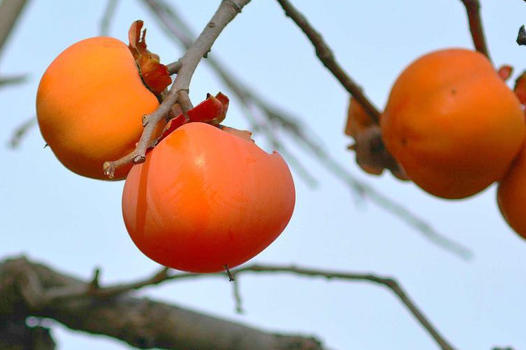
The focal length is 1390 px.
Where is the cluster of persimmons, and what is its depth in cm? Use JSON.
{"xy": [177, 173], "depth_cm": 50.0}
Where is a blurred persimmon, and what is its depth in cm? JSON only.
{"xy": [452, 123], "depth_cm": 61.9}
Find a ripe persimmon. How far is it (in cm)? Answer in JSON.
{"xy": [207, 200], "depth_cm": 50.1}
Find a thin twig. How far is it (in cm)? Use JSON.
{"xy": [325, 274], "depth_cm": 71.4}
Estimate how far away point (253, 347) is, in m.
0.78
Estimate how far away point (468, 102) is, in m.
0.62
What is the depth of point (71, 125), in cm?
54.3
